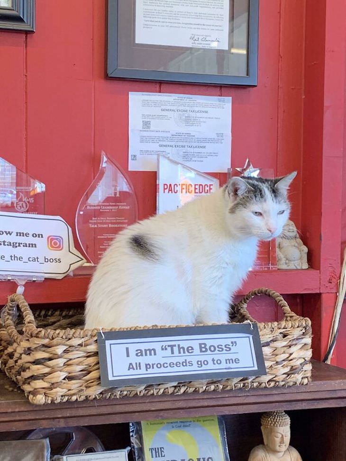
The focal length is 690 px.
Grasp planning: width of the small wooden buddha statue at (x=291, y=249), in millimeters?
Roughly 59 millimeters

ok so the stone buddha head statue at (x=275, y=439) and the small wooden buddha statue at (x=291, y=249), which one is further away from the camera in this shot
The small wooden buddha statue

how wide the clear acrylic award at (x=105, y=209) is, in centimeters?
Roughly 11.5 centimeters

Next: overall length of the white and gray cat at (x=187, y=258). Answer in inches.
Roughly 17.8 inches

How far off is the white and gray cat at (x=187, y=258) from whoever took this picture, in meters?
Roughly 1.217 meters

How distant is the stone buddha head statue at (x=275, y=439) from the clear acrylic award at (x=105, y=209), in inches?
Roughly 20.7 inches

